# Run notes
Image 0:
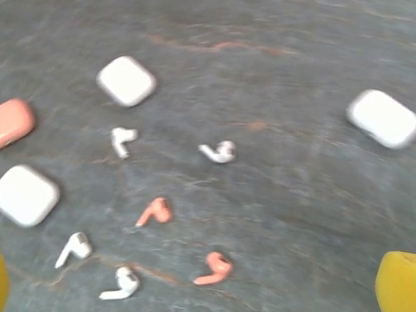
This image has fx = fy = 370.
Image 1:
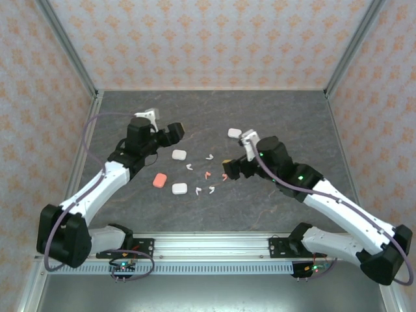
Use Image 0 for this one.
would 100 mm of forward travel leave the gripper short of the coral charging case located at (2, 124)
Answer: yep
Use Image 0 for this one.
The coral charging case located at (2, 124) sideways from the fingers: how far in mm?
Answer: 193 mm to the left
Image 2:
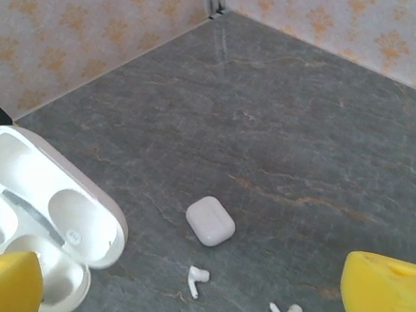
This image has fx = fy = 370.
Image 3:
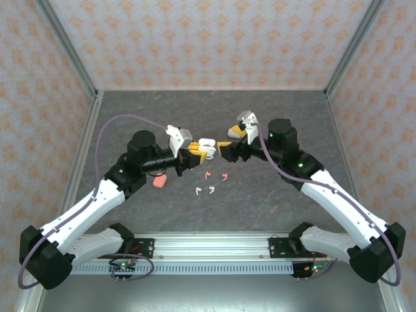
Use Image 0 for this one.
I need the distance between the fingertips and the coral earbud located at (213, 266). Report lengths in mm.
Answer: 223 mm
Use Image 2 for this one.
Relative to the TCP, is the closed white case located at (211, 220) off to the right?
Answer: yep
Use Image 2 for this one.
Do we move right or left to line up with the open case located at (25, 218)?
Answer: left
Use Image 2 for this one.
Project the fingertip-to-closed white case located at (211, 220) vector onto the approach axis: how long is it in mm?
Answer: 271 mm
